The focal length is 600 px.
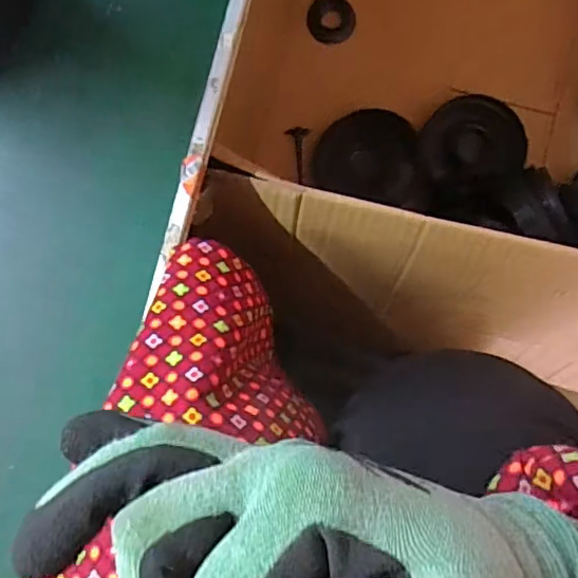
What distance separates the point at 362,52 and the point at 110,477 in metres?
0.71

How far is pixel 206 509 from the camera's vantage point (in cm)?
16.2

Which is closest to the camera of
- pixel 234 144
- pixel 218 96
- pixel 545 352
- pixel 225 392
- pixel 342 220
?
pixel 225 392

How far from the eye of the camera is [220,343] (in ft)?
1.01

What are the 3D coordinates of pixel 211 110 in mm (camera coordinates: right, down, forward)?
(-48, -111, 372)

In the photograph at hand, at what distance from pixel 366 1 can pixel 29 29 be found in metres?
0.51

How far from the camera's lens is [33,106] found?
1.237 feet

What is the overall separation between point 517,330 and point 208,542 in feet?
1.30

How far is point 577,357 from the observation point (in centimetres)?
53.0

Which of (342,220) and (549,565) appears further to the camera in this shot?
(342,220)

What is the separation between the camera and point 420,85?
2.518 ft

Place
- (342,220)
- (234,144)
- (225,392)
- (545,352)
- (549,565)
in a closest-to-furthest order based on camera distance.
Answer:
1. (549,565)
2. (225,392)
3. (342,220)
4. (545,352)
5. (234,144)

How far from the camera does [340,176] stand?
0.74 meters

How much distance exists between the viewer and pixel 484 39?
2.509 ft

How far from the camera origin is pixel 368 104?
76.6cm

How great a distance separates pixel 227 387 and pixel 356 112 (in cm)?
51.8

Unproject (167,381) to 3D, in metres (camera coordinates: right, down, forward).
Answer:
(-0.059, 0.045, 0.293)

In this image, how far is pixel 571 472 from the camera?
225mm

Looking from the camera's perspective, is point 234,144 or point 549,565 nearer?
point 549,565

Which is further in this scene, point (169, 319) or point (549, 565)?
point (169, 319)

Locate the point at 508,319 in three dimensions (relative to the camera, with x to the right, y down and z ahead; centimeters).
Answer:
(17.7, 2.5, 48.5)

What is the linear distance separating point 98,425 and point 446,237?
276mm

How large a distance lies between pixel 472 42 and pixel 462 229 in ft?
1.55
